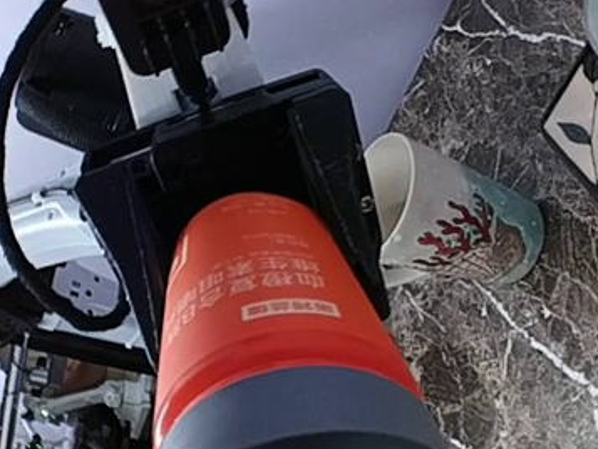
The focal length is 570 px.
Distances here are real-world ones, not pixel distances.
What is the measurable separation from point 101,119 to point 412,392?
22.0 cm

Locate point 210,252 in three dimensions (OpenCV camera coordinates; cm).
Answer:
(-2.1, 0.6, 13.2)

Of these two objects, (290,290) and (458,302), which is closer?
(290,290)

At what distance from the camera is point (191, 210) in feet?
0.655

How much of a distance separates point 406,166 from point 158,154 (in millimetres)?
246

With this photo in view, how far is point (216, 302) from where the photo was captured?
10.9 cm

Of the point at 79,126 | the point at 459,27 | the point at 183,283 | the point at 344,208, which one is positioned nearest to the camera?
the point at 183,283

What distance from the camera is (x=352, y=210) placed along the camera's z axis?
16.4cm

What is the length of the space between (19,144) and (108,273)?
0.888ft

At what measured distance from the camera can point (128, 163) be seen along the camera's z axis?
0.617 ft

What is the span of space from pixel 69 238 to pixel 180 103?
198mm

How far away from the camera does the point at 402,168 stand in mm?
407

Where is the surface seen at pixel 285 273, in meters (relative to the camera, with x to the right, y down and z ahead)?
(-0.003, 0.010, 0.115)

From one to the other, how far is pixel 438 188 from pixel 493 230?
0.061 metres

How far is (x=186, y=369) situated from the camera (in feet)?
0.312

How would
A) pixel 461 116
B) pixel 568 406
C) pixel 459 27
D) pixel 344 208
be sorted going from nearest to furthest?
pixel 344 208 < pixel 568 406 < pixel 461 116 < pixel 459 27

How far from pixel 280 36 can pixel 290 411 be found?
25.22 inches

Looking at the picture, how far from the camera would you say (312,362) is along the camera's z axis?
0.087 metres

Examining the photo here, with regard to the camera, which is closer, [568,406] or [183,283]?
[183,283]

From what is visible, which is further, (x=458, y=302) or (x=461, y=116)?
(x=461, y=116)

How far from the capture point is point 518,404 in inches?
15.70

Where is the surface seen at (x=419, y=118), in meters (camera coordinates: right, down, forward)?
(0.138, -0.121, 0.638)

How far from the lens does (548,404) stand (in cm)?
37.2
